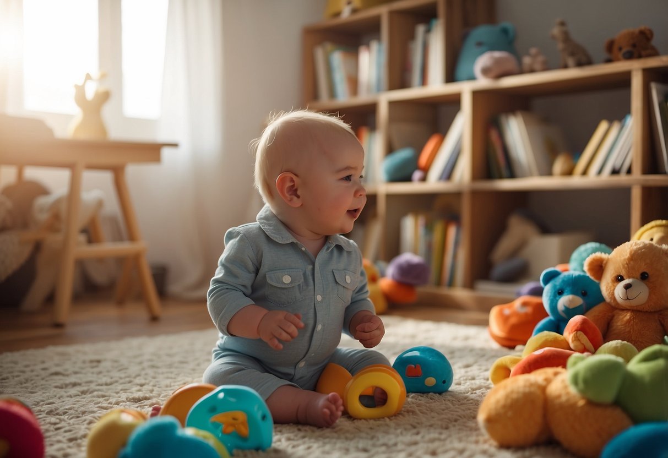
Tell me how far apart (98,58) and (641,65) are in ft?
5.80

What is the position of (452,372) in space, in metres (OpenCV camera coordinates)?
(0.19, 0.23, 1.08)

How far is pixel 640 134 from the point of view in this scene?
5.84 ft

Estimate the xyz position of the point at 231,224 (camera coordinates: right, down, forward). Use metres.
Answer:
(-0.41, -0.02, 2.69)

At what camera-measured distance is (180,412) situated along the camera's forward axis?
2.84 feet

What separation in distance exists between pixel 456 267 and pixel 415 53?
801 millimetres

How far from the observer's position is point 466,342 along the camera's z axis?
157 cm

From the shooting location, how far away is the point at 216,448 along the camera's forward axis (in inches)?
28.5

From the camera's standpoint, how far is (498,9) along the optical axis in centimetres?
247

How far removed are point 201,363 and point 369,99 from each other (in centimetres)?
143

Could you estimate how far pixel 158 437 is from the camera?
2.19 ft

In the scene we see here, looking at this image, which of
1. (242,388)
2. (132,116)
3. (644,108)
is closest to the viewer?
(242,388)

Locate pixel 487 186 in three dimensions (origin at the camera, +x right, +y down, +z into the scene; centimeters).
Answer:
(48, -13, 212)

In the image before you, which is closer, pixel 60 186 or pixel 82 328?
pixel 82 328

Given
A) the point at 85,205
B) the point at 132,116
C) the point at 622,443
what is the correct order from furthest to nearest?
1. the point at 132,116
2. the point at 85,205
3. the point at 622,443

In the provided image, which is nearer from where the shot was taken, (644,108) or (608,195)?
(644,108)

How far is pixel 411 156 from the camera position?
2359 mm

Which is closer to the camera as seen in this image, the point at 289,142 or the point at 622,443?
the point at 622,443

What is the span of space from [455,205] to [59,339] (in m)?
1.43

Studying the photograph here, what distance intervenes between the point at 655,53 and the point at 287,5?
153 centimetres

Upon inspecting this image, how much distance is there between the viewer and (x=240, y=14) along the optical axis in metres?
2.72

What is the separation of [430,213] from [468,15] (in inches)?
28.3

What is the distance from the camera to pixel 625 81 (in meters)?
2.01
